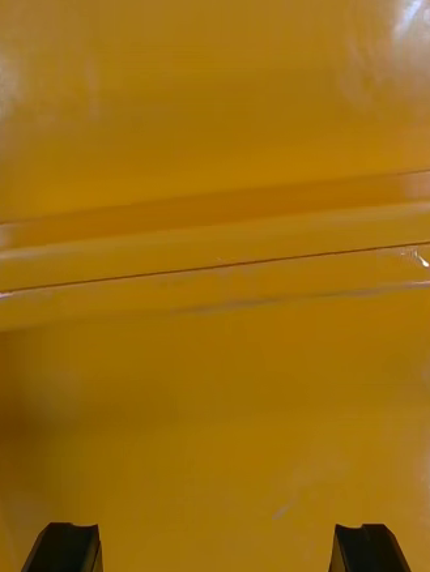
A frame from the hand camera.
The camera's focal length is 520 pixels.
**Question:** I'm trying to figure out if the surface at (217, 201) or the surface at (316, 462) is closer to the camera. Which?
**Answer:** the surface at (217, 201)

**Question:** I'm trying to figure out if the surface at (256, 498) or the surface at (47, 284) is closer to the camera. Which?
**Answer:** the surface at (47, 284)

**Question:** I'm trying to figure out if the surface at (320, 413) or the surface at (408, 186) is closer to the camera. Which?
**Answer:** the surface at (408, 186)

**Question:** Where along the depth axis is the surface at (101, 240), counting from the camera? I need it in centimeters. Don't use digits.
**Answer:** nineteen centimetres

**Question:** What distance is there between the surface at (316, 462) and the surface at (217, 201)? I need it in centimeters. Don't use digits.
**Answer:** fifteen centimetres

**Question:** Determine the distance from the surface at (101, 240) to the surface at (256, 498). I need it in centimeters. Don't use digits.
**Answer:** eighteen centimetres

